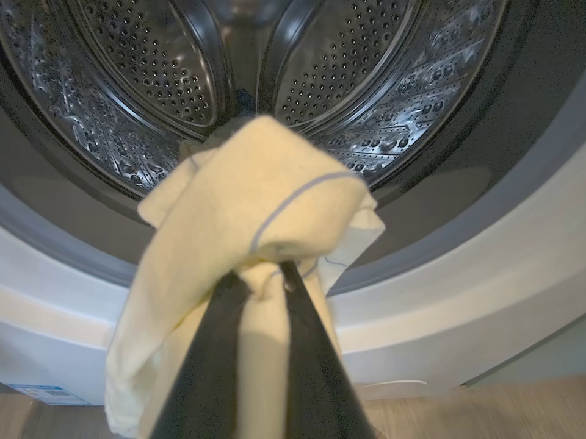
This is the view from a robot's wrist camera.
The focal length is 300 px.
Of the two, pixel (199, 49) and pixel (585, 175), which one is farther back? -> pixel (199, 49)
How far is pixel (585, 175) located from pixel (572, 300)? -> 148 mm
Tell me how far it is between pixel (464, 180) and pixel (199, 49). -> 398 mm
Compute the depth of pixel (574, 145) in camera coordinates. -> 159 mm
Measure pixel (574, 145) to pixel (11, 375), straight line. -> 515 mm
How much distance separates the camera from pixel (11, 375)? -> 291 mm
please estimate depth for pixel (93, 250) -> 183 mm
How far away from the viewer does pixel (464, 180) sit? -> 205 mm
